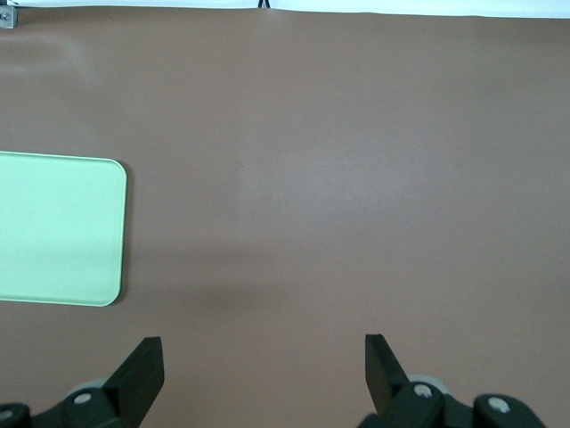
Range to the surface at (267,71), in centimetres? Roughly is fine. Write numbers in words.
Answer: Sixty-two centimetres.
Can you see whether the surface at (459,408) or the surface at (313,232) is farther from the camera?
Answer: The surface at (313,232).
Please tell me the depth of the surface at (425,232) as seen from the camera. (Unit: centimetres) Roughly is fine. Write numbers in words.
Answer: Sixty-three centimetres.
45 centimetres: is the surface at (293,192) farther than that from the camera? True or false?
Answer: True.
